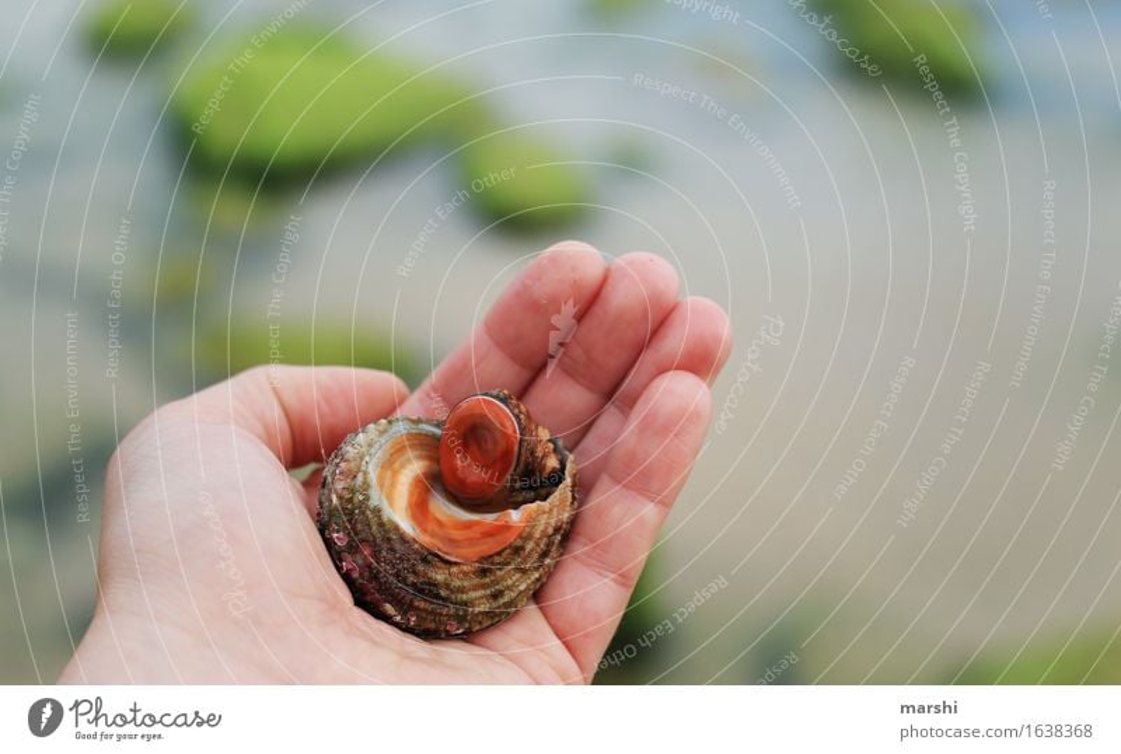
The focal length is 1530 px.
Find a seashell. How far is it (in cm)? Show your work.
Location: (447, 515)
Edges: (332, 559), (573, 464)
Span in the image = sqrt((573 - 332)^2 + (559 - 464)^2) = 259 px
Real span ≈ 5.3 cm
Distance from the camera = focal length * real span / span in the image = 1530 * 5.3 / 259 = 31.3 cm
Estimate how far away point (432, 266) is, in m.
0.326
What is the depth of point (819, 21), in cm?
32.5
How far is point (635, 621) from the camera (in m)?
0.326
